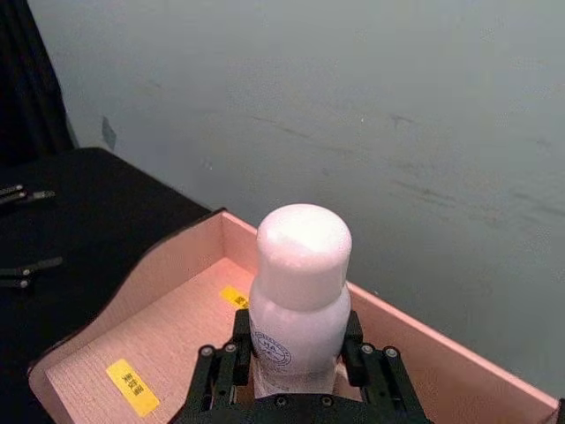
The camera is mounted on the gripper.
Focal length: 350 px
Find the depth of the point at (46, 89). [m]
0.783
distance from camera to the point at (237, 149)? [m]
0.467
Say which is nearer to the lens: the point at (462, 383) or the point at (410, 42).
point at (462, 383)
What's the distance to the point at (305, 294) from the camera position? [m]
0.115
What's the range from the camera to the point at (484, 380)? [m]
0.202
